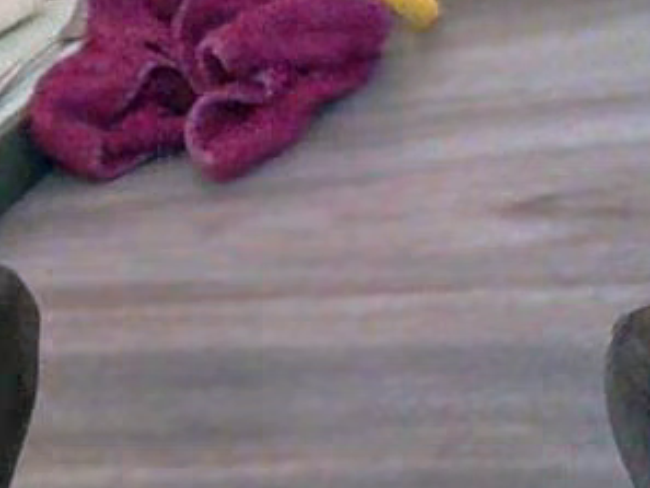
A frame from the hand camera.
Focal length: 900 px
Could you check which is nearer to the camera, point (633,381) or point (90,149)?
Point (633,381)

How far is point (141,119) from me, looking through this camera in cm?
29.0cm

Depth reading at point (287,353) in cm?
19.3cm

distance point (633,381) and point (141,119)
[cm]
22.4cm

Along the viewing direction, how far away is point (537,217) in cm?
22.2cm

